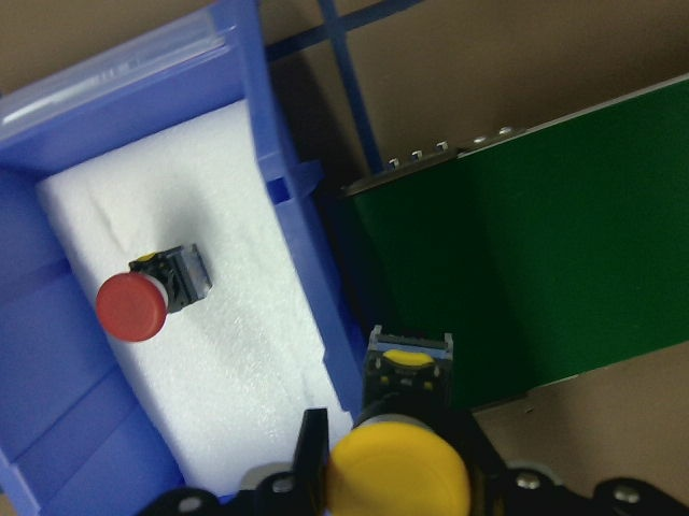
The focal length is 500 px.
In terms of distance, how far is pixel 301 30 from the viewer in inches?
13.05

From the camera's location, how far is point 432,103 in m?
0.34

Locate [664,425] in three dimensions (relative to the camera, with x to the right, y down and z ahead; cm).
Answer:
(24.7, 12.9, 38.7)

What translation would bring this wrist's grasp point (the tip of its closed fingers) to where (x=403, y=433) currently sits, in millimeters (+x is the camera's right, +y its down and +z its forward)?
(2, -13, -34)

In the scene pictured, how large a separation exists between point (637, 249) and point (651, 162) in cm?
4.8

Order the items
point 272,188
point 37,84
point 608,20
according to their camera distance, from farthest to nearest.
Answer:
1. point 608,20
2. point 37,84
3. point 272,188

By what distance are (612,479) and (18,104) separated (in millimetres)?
333

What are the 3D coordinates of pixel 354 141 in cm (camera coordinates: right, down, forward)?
(0.5, -8.3, 34.7)

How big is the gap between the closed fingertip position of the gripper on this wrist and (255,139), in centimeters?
13.7

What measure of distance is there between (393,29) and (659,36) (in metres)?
0.17

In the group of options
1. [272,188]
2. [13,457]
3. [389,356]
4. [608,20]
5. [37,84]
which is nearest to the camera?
[389,356]

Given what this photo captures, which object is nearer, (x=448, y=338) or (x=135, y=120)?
(x=448, y=338)

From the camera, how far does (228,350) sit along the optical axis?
0.35 meters

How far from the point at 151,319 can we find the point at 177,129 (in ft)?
0.42

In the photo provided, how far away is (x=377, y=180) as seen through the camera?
0.923 feet

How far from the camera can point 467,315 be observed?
0.968ft

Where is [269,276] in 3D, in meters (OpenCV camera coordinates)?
(-0.053, 0.011, 0.338)

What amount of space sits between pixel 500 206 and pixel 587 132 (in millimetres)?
59

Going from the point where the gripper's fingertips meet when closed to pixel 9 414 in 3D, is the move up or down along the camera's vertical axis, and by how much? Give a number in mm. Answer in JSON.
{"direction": "down", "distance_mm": 26}

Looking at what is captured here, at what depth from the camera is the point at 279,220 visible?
0.22 metres

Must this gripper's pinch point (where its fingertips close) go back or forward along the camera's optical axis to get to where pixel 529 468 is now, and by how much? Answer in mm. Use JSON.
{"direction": "back", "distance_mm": 47}

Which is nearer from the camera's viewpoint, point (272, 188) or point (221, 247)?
point (272, 188)

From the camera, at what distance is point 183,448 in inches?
14.58

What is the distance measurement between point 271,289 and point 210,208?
6.8 cm

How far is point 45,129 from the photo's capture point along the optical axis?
0.934 feet

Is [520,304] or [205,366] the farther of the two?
[205,366]

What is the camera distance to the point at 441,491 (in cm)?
10.8
